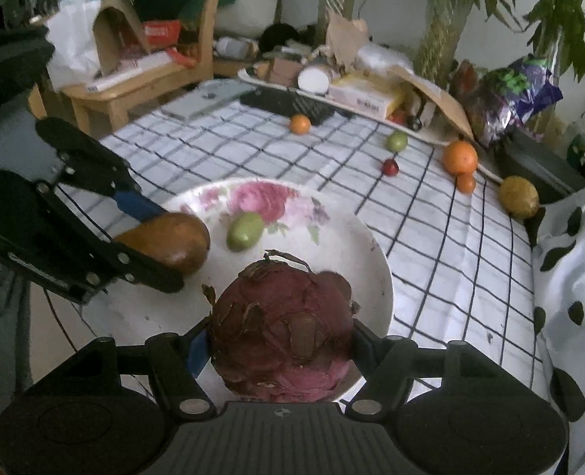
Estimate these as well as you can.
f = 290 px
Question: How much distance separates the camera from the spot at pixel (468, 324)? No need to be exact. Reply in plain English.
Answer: The spot at pixel (468, 324) has a depth from the camera of 21 cm.

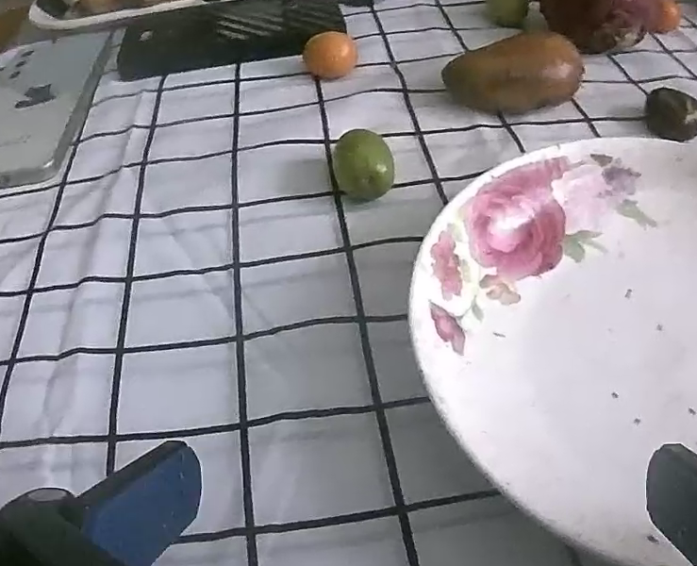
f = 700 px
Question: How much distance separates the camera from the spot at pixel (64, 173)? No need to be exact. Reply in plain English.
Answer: The spot at pixel (64, 173) has a depth from the camera of 35 cm.

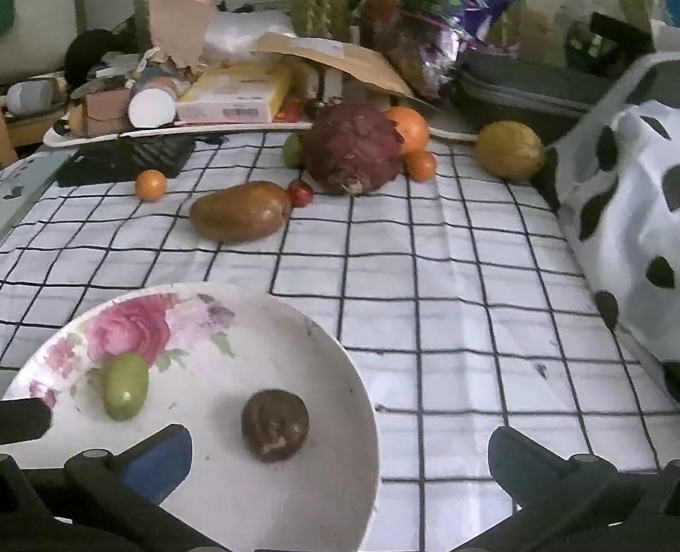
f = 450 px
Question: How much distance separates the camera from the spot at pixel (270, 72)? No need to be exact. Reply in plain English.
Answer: The spot at pixel (270, 72) has a depth from the camera of 49 cm.

